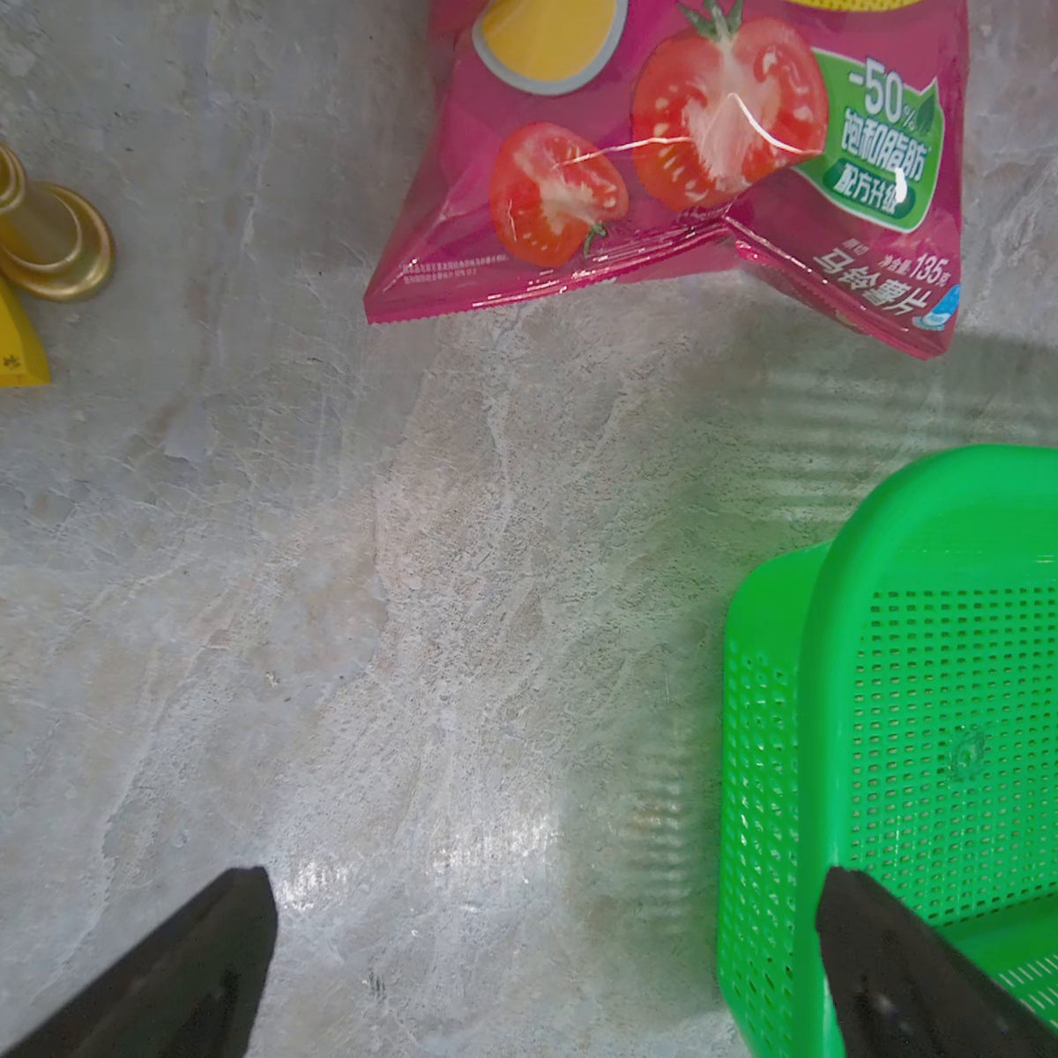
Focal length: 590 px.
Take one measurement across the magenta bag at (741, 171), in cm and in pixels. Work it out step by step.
Actual span ≈ 16.3 cm
Endpoints: (423, 161), (960, 179)
Span in pixels = sqrt((960 - 423)^2 + (179 - 161)^2) = 537 px
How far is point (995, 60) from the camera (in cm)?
30.0
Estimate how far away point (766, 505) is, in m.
0.265
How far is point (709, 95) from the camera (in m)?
0.149
